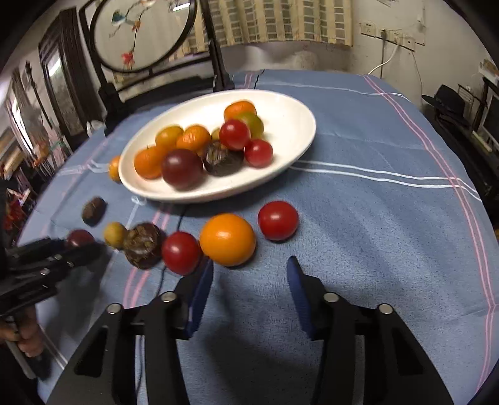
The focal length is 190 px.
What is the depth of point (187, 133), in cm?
19.9
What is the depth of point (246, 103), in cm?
22.5
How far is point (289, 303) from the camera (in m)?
0.12
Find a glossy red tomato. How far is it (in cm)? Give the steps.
Location: (278, 217)
Opposite edges: (260, 229), (296, 211)
Apparent size = sqrt((296 - 260)^2 + (229 - 211)^2) = 40 px
Physical size: about 2.9 cm
Depth = focal length * physical size / apparent size = 190 * 2.9 / 40 = 13.8 cm
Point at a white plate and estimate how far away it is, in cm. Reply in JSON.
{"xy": [288, 120], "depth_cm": 23.6}
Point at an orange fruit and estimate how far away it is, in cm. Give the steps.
Location: (227, 239)
Opposite edges: (206, 222), (250, 256)
Apparent size = sqrt((250 - 206)^2 + (256 - 222)^2) = 56 px
Physical size: about 3.8 cm
Depth = focal length * physical size / apparent size = 190 * 3.8 / 56 = 12.9 cm
